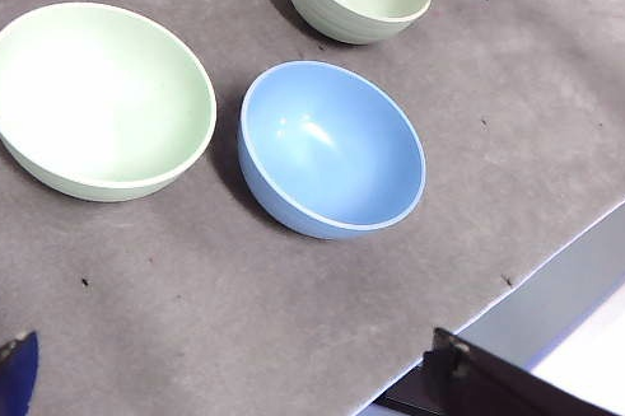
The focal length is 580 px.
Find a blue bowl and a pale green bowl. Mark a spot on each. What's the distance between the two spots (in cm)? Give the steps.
Blue bowl: pixel (332, 146), depth ≈ 45.3 cm
Pale green bowl: pixel (98, 101), depth ≈ 40.1 cm
Offset across the image ≈ 17.3 cm
Depth offset = 45.3 - 40.1 = 5.2 cm
Total distance = √(offset across the image² + depth offset²) = √(17.3² + 5.2²) = 18.1 cm
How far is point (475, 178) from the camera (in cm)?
50.4
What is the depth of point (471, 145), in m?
0.524
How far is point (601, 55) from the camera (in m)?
0.670
